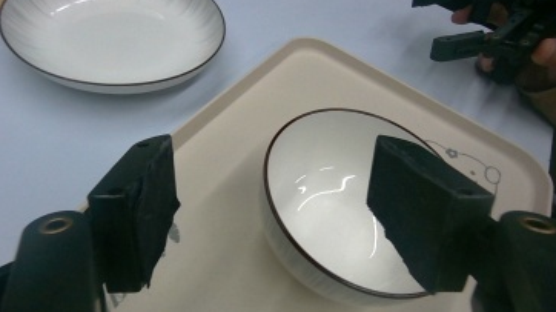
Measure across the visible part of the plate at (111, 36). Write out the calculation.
Actual size ≈ 16.6 cm
Edges: (5, 42), (223, 42)
Size in pixels = 223 - 5 = 218 px
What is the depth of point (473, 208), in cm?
7.2
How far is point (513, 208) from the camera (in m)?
0.279
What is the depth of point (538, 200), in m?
0.286
